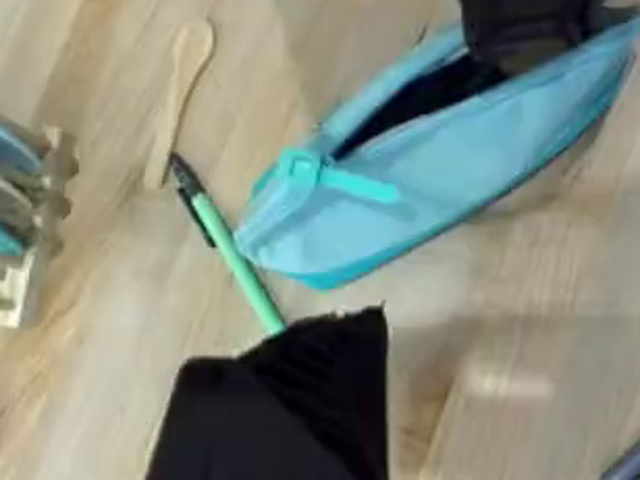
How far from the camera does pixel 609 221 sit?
0.398m

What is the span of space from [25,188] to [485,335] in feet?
0.954

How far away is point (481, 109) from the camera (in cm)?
33.6

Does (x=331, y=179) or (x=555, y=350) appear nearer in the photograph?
(x=331, y=179)

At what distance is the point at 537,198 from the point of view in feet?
1.353

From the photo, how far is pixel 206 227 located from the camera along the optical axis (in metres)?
0.458

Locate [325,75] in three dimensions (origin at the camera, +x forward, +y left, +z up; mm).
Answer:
(463, -4, 99)

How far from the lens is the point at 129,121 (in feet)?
1.627

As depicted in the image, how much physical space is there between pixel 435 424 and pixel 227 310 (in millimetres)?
139

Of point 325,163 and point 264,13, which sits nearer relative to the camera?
point 325,163

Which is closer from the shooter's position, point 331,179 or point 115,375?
point 331,179

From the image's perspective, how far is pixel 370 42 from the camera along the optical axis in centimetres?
45.9

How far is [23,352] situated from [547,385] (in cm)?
31.8

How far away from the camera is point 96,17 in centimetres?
51.9

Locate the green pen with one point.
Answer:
[225,254]

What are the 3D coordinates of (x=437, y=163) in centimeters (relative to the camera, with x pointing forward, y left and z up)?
(35.0, -5.5, 3.6)

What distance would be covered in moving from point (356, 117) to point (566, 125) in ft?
0.351

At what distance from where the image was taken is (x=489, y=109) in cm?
33.7
